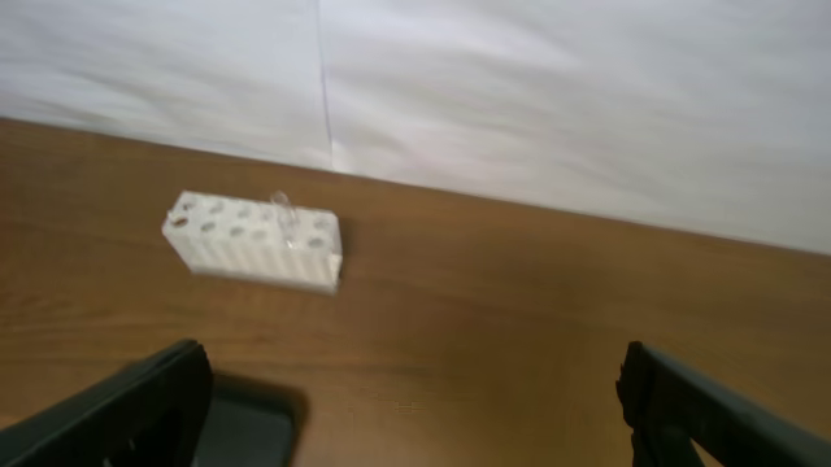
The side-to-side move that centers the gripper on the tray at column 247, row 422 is 179 millimeters to the left.
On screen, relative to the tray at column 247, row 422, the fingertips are higher.
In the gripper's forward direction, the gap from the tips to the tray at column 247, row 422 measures 167 millimeters.
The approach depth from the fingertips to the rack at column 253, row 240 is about 295 millimeters.
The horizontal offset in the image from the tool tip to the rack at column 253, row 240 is 192 millimeters to the left.
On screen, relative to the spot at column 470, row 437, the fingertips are higher.
